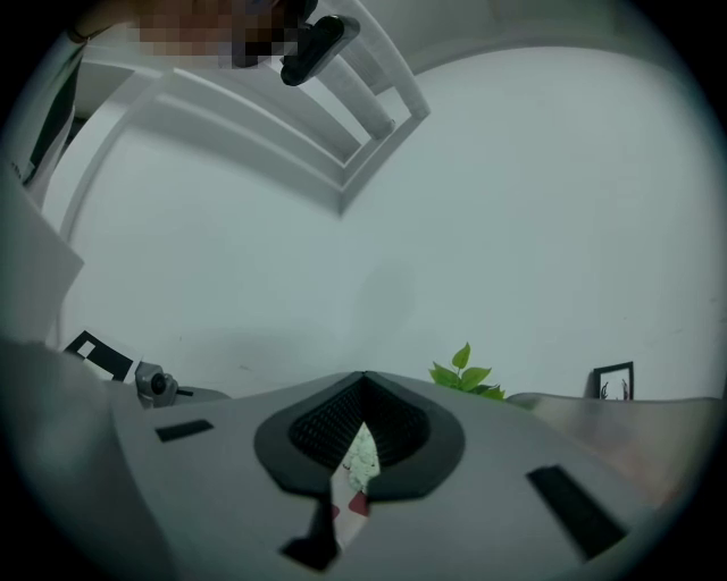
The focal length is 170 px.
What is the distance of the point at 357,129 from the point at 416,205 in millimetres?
535

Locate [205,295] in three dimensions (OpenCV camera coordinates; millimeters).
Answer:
(-410, 25, 347)

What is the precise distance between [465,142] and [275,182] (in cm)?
67.3

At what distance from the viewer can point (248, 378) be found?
0.408 meters

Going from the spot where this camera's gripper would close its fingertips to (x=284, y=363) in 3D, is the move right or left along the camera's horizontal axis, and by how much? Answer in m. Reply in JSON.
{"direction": "left", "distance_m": 0.252}

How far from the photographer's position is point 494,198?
1.235 feet

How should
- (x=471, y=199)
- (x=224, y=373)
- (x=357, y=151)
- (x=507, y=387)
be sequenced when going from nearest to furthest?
(x=507, y=387) < (x=224, y=373) < (x=471, y=199) < (x=357, y=151)

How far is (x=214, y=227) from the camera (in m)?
0.365

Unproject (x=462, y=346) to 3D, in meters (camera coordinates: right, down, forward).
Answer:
(0.260, 0.159, 0.397)

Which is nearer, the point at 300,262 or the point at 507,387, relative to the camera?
the point at 507,387

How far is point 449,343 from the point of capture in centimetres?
42.0

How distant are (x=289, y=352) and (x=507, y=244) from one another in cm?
71.7

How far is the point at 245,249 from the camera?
17.24 inches

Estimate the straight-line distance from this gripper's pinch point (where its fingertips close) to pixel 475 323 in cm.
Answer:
40.9

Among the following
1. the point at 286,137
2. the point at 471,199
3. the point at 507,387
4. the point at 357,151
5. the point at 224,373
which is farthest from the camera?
the point at 357,151

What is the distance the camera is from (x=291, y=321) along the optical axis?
53.8 cm

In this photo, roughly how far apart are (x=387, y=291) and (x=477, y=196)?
0.399m

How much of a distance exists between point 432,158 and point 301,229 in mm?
539

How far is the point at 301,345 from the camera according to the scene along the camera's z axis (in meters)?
0.557

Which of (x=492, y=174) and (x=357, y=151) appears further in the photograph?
(x=357, y=151)

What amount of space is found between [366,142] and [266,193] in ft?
1.888

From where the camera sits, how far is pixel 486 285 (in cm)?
38.2

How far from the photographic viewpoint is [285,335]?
51.8cm

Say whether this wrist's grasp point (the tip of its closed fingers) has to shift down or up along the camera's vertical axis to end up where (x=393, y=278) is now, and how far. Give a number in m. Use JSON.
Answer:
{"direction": "up", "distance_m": 0.078}

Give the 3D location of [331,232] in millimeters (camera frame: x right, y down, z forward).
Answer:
(-138, -230, 699)

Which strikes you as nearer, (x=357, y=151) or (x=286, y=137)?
(x=286, y=137)

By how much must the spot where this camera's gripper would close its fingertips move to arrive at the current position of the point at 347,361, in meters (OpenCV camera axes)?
(-0.057, 0.239, 0.520)
